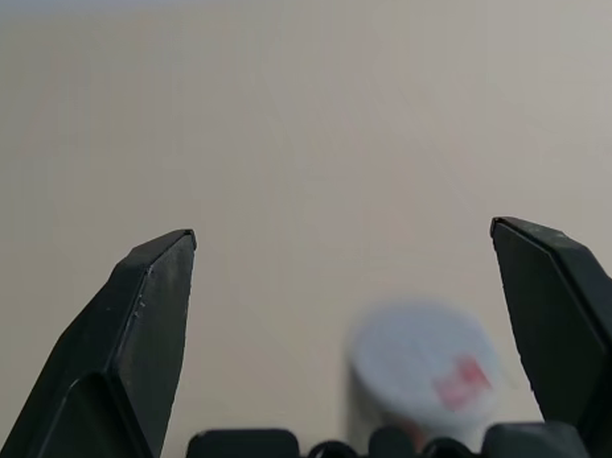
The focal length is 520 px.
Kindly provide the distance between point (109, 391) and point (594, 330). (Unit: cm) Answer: 7.4
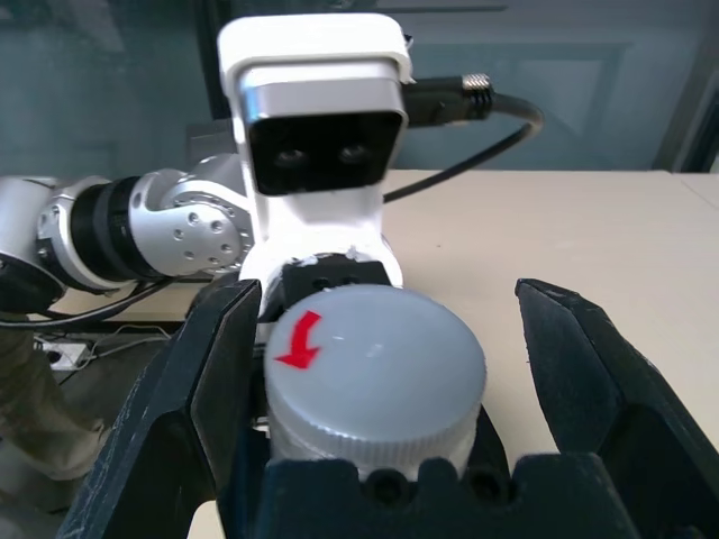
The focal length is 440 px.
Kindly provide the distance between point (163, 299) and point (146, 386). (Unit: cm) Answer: 92.6
